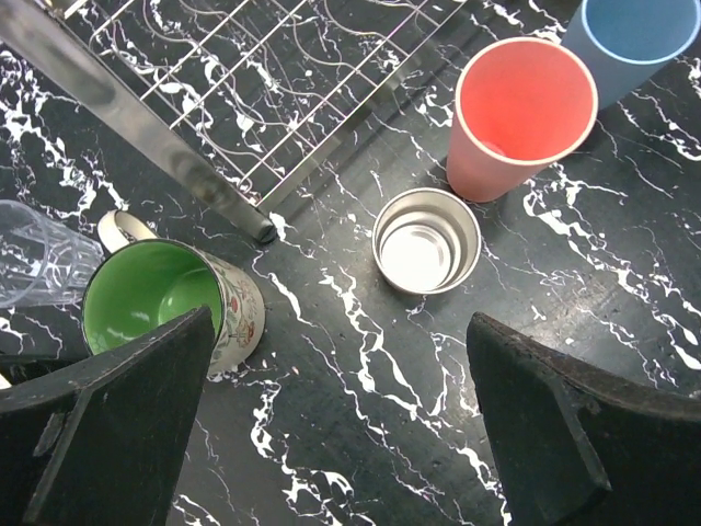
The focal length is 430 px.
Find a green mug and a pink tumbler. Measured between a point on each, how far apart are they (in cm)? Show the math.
Green mug: at (154, 278), depth ≈ 35.4 cm
Pink tumbler: at (527, 99), depth ≈ 31.2 cm
Offset in the image plane ≈ 32.0 cm
Depth offset = 35.4 - 31.2 = 4.2 cm
Distance = sqrt(offset in the image plane^2 + depth offset^2) = sqrt(32.0^2 + 4.2^2) = 32.3 cm
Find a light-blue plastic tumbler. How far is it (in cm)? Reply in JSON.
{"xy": [624, 38], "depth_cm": 34.0}
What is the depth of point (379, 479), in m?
0.36
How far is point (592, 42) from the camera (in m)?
0.30
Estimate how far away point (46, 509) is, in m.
0.07
